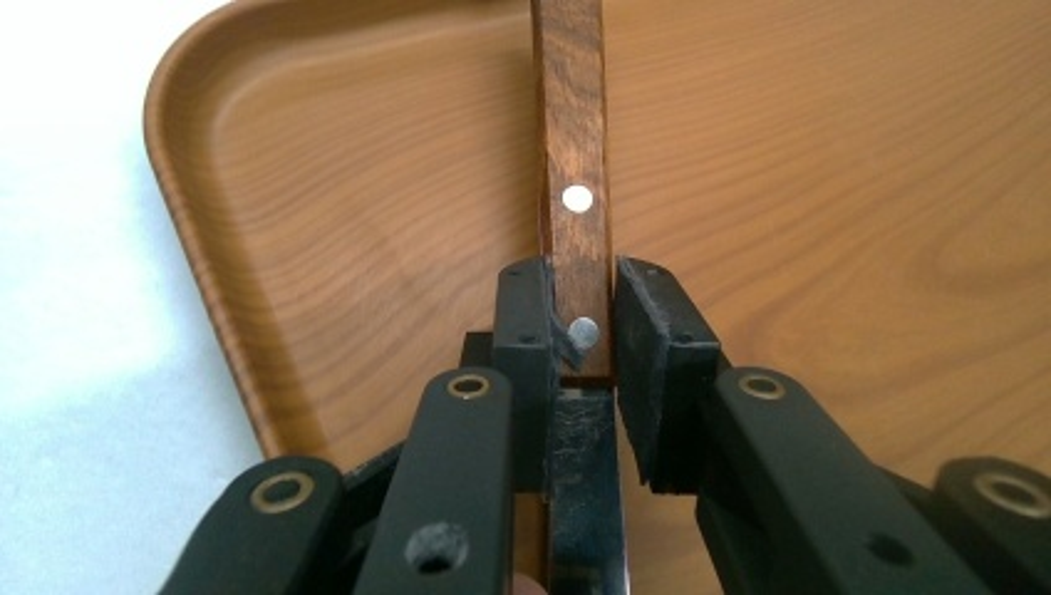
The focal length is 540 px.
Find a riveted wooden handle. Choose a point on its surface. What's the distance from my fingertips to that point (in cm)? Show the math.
Where the fingertips would meet: pixel (573, 307), depth ≈ 11.2 cm
Riveted wooden handle: pixel (566, 221), depth ≈ 9.6 cm
Ahead = object depth - fingertip depth = 9.6 - 11.2 = -1.6 cm
Right of the fingertips ≈ -0.3 cm
Down from the fingertips ≈ -1.5 cm
Distance = sqrt(ahead^2 + right^2 + down^2) = sqrt((-1.6)^2 + (-0.3)^2 + (-1.5)^2) = 2.2 cm
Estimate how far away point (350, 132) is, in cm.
12.2
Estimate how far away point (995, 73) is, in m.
0.192
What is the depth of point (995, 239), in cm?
16.4
